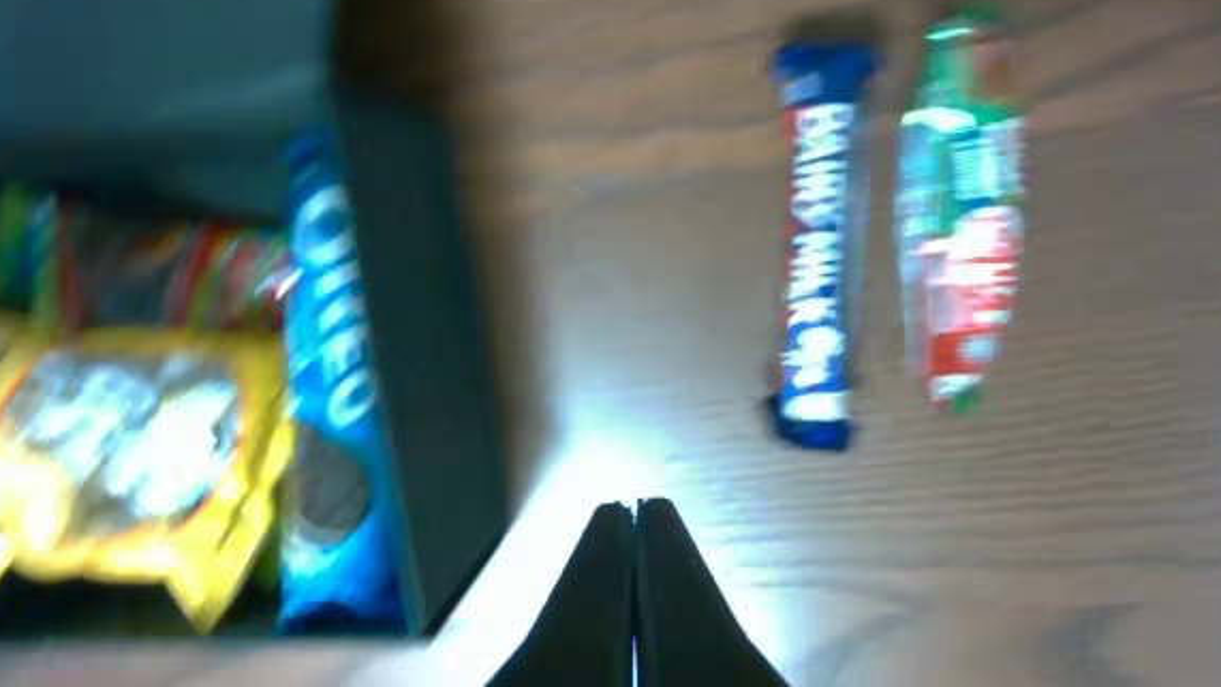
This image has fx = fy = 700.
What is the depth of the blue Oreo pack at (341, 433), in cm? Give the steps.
Real size ≈ 15.1 cm
Edges: (341, 170), (341, 630)
Apparent size = 630 - 170 = 460 px
Distance = focal length * real size / apparent size = 700 * 15.1 / 460 = 23.0 cm
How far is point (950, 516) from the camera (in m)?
0.267
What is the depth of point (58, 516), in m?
0.247
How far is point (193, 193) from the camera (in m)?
0.300
